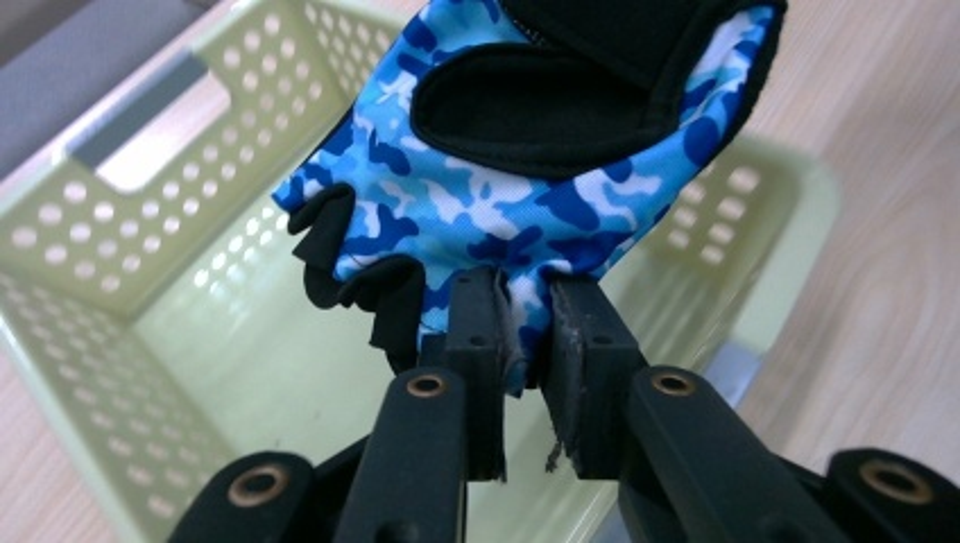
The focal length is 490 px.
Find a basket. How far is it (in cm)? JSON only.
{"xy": [184, 363], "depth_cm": 25.8}
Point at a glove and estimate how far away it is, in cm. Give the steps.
Location: (521, 141)
Edge pixels: (403, 33), (643, 233)
Size in pixels = √((643 − 403)² + (233 − 33)²) = 312 px
True size ≈ 6.1 cm
Depth = focal length × true size ÷ size in pixels = 490 × 6.1 ÷ 312 = 9.6 cm
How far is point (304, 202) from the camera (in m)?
0.11
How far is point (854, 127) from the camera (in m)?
0.25
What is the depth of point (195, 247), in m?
0.29
